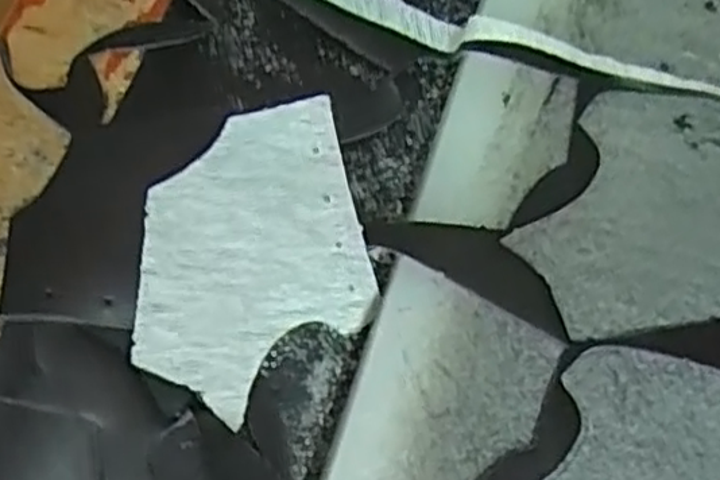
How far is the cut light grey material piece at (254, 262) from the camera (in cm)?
36.3
